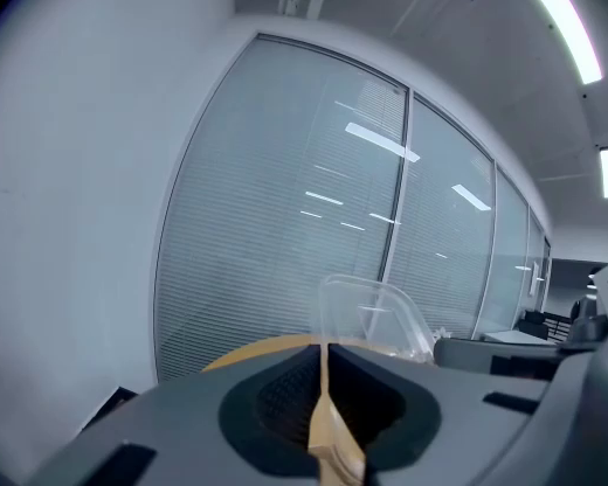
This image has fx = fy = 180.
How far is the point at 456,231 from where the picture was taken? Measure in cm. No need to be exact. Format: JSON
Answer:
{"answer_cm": 89}
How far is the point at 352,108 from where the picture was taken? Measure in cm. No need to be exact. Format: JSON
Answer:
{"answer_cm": 78}
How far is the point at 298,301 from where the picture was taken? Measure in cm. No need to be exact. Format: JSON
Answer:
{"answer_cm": 75}
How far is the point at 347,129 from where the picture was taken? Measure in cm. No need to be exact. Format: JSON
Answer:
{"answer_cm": 78}
